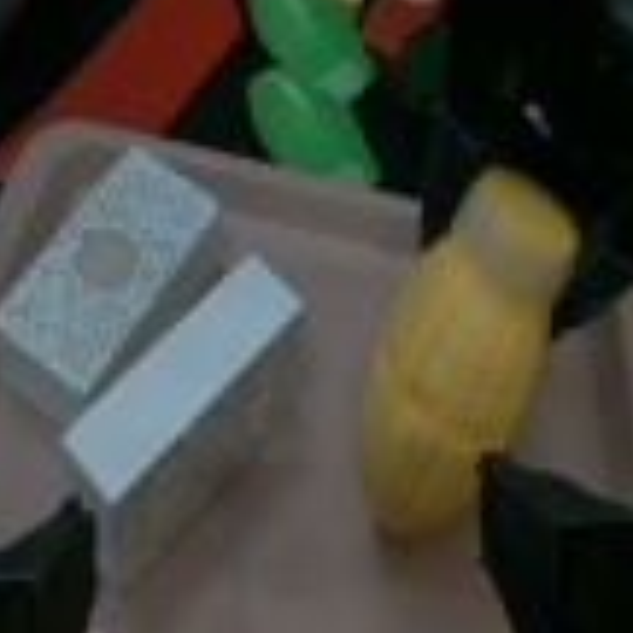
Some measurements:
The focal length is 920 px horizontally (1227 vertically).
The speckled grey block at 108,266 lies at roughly 278 millimetres from the camera.
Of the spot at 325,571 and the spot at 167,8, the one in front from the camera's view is the spot at 325,571.
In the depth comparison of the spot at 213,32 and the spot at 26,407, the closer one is the spot at 26,407.
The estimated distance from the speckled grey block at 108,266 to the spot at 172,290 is 20 millimetres.
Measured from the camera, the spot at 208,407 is 240 millimetres away.
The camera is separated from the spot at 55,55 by 352 millimetres.
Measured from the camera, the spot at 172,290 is 282 millimetres away.
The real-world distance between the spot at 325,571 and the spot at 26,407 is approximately 98 millimetres.
